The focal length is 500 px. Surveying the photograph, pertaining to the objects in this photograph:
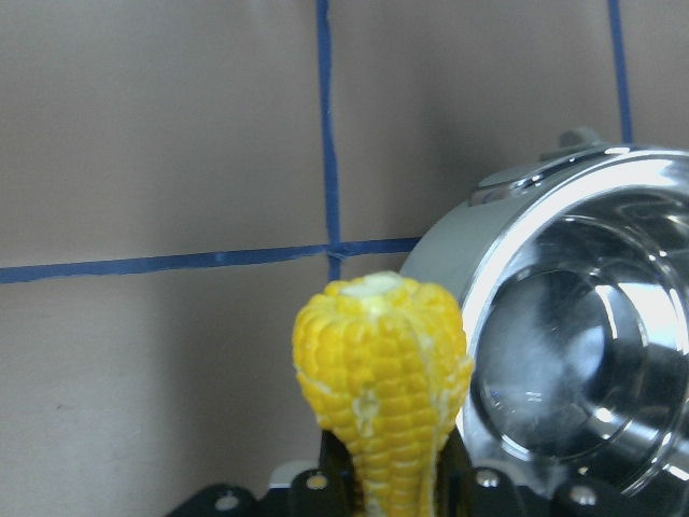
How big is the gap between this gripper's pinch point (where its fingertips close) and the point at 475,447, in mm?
193

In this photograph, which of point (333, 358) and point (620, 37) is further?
point (620, 37)

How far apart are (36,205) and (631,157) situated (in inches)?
13.70

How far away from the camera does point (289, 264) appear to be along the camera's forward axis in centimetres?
34.8

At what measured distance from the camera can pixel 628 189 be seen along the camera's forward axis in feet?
0.78

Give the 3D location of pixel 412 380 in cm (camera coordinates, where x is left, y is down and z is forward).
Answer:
(-1.6, 3.2, 12.9)

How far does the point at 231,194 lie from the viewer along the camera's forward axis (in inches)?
13.48

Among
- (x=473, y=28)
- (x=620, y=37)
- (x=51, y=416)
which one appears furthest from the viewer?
(x=620, y=37)

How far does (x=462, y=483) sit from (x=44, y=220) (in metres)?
0.32

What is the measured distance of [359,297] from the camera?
140mm

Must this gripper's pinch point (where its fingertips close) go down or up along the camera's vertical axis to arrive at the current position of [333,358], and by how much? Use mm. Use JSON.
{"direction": "up", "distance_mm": 32}

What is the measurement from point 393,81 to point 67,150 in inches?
9.05

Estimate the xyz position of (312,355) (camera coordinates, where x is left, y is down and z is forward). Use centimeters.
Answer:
(1.0, 2.7, 13.5)

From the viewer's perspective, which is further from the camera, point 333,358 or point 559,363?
point 559,363

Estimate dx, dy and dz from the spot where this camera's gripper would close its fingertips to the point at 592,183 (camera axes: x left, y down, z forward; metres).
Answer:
(-0.098, -0.092, 0.064)

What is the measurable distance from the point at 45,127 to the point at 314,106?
178 mm

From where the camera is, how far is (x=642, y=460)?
33.1 cm

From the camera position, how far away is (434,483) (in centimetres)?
13.4

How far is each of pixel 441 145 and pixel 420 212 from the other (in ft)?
0.18

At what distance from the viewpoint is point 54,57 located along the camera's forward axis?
1.063 feet

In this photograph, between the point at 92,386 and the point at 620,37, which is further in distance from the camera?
the point at 620,37

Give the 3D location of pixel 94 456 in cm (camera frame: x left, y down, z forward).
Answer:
(16.6, 12.9, 32.3)

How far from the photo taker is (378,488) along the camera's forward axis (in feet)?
0.44

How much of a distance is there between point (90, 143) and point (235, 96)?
0.10 metres

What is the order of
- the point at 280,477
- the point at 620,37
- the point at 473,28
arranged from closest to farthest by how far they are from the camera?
the point at 280,477
the point at 473,28
the point at 620,37

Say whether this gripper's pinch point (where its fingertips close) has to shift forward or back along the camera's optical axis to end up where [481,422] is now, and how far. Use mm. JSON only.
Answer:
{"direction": "forward", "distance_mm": 171}

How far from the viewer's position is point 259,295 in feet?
1.13
